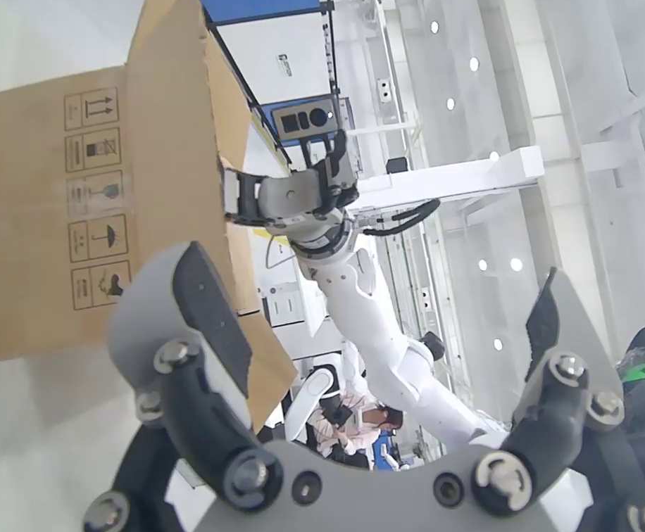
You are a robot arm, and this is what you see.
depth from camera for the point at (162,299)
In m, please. 0.092 m
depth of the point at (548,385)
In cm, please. 6.9 cm
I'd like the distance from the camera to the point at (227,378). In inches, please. 3.6 in
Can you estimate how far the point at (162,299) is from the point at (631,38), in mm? 5167 mm
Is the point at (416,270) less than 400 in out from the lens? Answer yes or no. Yes
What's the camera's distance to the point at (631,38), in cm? 297.6 cm
